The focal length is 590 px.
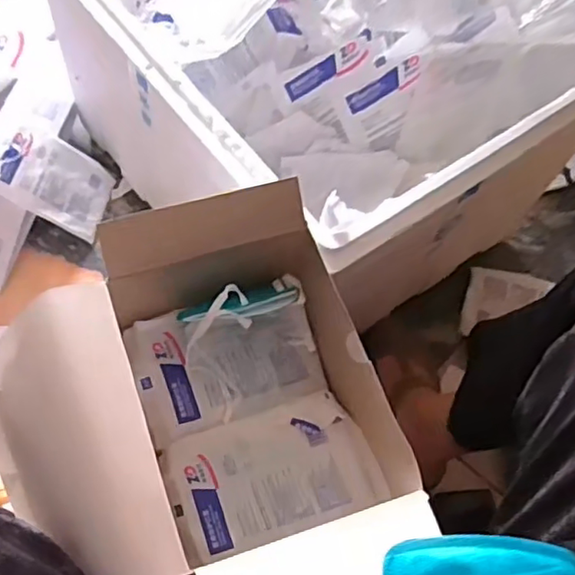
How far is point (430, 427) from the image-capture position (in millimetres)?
677

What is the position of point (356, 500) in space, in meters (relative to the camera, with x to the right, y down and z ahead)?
(0.063, 0.202, 0.534)

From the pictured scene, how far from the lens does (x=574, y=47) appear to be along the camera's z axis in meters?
0.754

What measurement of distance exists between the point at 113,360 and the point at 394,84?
462 millimetres

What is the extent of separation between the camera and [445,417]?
26.28 inches

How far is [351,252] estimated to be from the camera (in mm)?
627

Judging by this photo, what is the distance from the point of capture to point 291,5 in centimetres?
74.1

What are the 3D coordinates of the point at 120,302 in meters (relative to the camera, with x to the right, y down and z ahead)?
(-0.147, 0.017, 0.510)

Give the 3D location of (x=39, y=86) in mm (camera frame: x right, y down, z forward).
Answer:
(-402, -305, 992)

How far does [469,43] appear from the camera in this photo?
0.741m

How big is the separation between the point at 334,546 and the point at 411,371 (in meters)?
0.408

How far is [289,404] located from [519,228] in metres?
0.592

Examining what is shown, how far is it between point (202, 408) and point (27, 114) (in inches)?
25.16

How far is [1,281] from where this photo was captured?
0.880m

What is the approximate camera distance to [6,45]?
1019mm

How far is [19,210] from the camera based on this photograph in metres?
0.893
